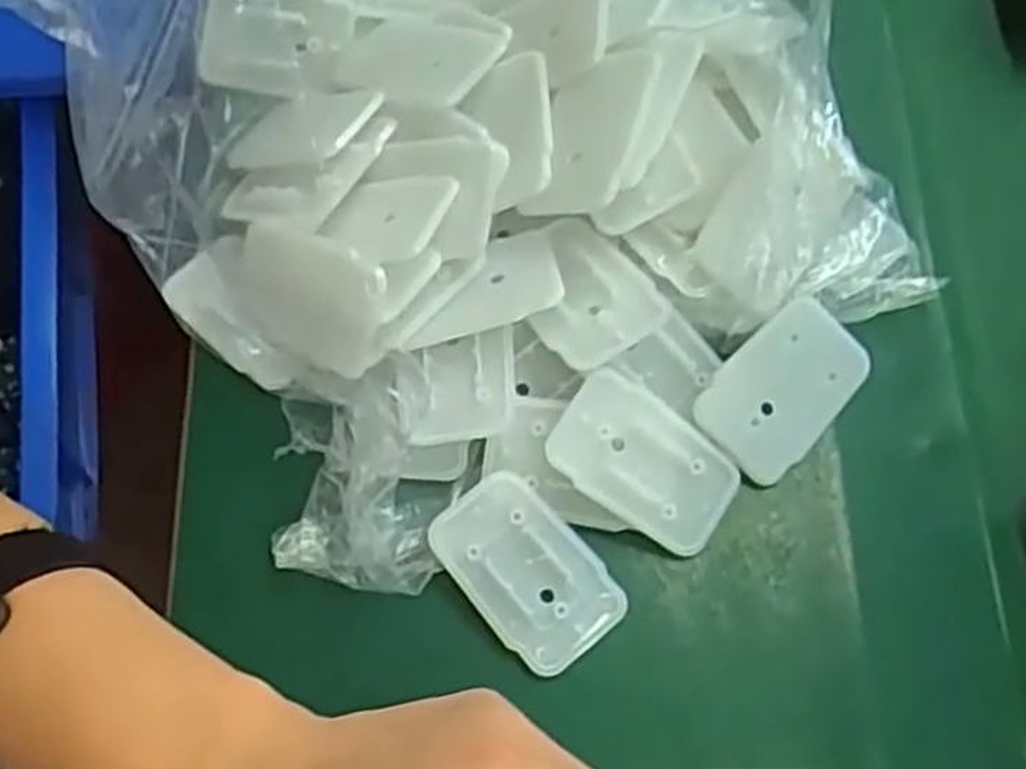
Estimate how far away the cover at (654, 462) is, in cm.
36.5
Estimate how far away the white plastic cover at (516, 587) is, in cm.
35.9
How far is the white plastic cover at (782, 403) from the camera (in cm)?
37.3
